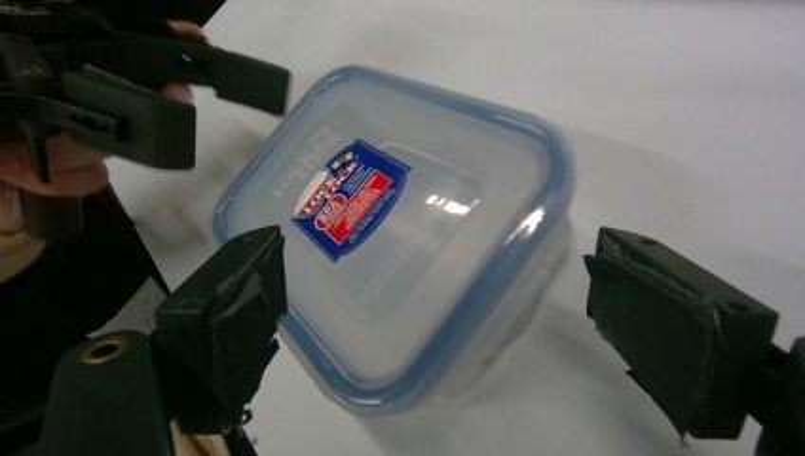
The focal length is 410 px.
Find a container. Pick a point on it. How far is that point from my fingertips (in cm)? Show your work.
Where the fingertips would meet: pixel (434, 251), depth: about 11.2 cm
Container: pixel (409, 179), depth: about 13.3 cm
Forward = object depth - fingertip depth = 13.3 - 11.2 = 2.1 cm
Right of the fingertips: about -0.6 cm
Down from the fingertips: about -2.2 cm
Straight-line distance = sqrt(forward^2 + right^2 + down^2) = sqrt(2.1^2 + (-0.6)^2 + (-2.2)^2) = 3.1 cm
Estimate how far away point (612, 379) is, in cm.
12.5
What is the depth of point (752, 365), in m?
0.061
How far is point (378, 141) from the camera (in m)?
0.144
